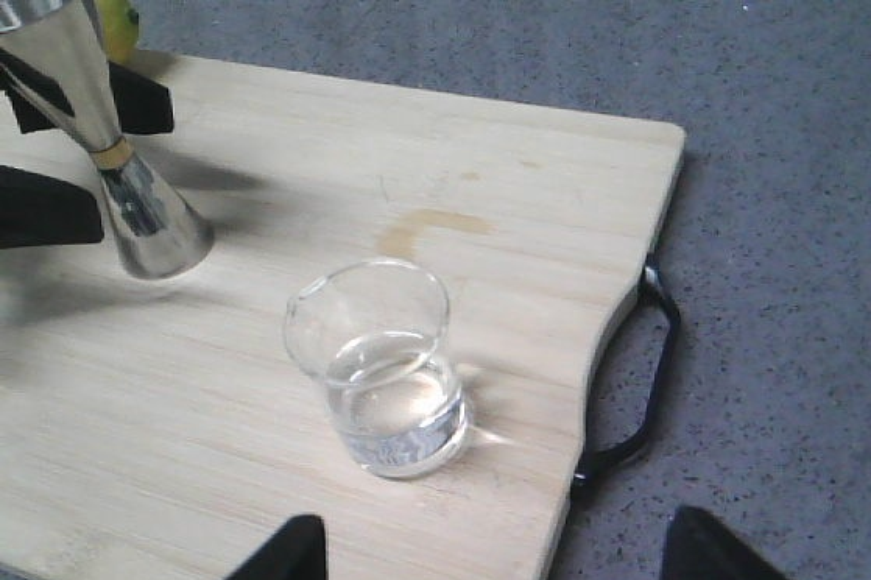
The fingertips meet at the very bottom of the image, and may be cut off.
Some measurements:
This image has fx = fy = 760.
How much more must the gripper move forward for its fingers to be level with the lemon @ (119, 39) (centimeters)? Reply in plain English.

Depth-wise, along the approach, the lemon @ (119, 39) lies in front of the fingers by 33.9 cm.

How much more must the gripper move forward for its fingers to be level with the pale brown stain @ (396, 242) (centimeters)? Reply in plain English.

Depth-wise, along the approach, the pale brown stain @ (396, 242) lies in front of the fingers by 22.8 cm.

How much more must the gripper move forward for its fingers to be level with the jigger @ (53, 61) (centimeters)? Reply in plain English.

Depth-wise, along the approach, the jigger @ (53, 61) lies in front of the fingers by 18.1 cm.

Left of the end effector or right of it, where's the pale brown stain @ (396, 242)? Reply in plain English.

The lateral correction needed for the pale brown stain @ (396, 242) is to the left.

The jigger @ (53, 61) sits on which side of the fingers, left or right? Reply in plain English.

Compared with the jaws, the jigger @ (53, 61) is off to the left.

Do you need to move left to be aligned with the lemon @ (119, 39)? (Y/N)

Y

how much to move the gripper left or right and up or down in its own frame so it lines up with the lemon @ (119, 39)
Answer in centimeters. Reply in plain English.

In the gripper frame, pointing the fingers straight at the lemon @ (119, 39) calls for a shift of 19.7 cm to the left and 8.5 cm up.

